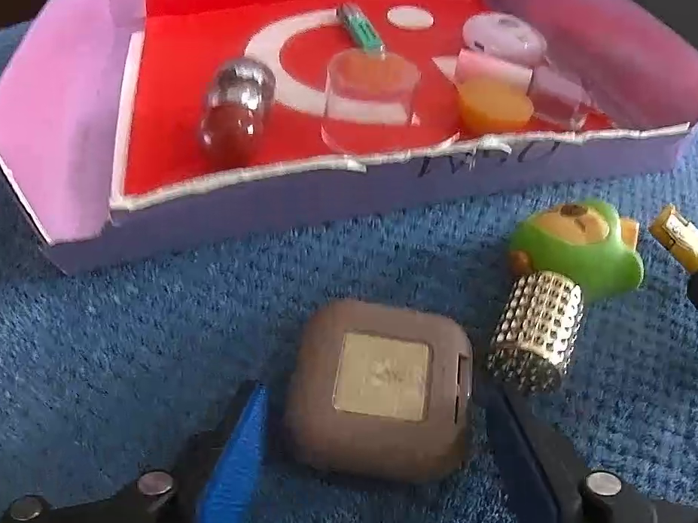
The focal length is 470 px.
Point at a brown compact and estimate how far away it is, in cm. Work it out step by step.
Position in the image: (382, 382)
Endpoints: (292, 377), (468, 404)
Apparent span = sqrt((468 - 292)^2 + (404 - 377)^2) = 178 px
True span ≈ 4.7 cm
Distance from the camera = focal length * true span / apparent span = 470 * 4.7 / 178 = 12.4 cm
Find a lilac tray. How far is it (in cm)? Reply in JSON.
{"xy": [47, 124], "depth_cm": 13.1}
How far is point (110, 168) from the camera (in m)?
0.17
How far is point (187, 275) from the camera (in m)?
0.15
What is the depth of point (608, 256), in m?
0.14
